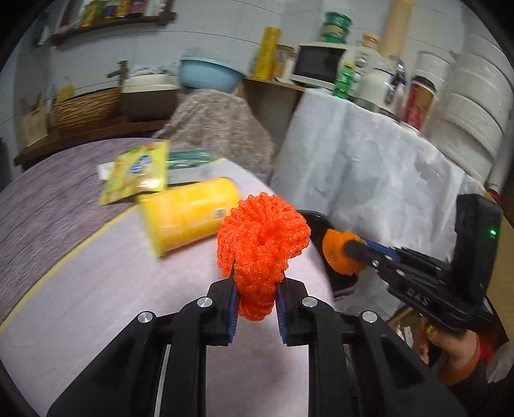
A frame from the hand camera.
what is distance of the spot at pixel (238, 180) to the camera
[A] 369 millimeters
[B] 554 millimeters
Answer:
[A] 369 millimeters
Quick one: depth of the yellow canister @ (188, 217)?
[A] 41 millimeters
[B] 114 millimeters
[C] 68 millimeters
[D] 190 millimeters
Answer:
[D] 190 millimeters
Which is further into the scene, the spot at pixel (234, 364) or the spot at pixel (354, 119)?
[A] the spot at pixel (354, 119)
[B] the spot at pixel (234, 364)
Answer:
[A] the spot at pixel (354, 119)
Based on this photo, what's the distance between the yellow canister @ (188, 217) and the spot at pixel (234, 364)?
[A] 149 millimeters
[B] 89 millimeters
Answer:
[A] 149 millimeters
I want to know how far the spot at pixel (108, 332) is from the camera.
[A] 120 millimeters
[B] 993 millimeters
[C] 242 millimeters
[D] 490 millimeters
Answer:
[A] 120 millimeters
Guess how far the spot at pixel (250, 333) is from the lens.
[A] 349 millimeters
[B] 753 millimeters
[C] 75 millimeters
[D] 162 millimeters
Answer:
[D] 162 millimeters
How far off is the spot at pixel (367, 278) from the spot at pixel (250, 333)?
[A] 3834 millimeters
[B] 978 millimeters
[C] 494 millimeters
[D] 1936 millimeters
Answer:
[C] 494 millimeters
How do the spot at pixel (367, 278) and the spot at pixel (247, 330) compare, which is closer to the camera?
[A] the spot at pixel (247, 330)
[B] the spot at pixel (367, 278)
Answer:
[A] the spot at pixel (247, 330)
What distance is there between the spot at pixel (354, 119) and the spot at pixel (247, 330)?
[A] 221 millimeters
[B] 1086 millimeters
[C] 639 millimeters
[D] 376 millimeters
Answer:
[C] 639 millimeters
